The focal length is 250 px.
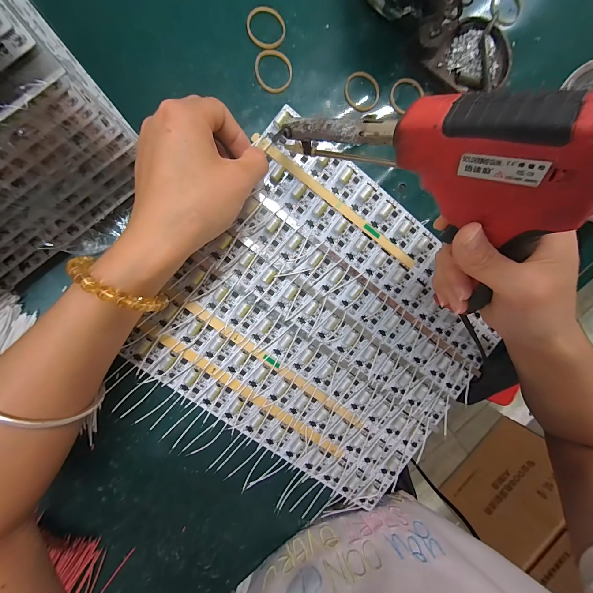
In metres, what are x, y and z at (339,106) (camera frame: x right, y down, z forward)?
(0.037, -0.161, 0.213)

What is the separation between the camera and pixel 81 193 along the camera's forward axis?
17.5 centimetres

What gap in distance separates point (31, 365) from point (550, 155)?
26.0cm

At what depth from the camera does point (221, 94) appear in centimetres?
19.7

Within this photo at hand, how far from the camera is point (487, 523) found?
0.86m

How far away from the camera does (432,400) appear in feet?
0.79

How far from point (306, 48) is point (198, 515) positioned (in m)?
0.42

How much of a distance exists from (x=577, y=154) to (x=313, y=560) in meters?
0.31

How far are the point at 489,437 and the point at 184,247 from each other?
131.0cm

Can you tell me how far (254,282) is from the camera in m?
0.21

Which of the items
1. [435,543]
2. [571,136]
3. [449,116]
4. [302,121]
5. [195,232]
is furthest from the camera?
[435,543]

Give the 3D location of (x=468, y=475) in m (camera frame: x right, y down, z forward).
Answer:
(0.668, 0.695, 0.974)

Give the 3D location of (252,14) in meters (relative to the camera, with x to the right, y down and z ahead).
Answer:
(-0.034, -0.219, 0.196)

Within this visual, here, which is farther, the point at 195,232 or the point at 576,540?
the point at 576,540

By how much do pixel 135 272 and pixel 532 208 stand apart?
0.655 ft

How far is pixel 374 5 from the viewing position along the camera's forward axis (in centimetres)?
20.5

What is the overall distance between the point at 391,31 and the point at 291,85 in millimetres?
99

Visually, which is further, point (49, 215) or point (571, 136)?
point (49, 215)

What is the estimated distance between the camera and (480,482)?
933 mm

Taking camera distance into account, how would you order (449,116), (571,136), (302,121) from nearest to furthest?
(571,136)
(449,116)
(302,121)

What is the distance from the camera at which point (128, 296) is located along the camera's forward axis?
136 mm

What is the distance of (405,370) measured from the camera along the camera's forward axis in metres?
0.24
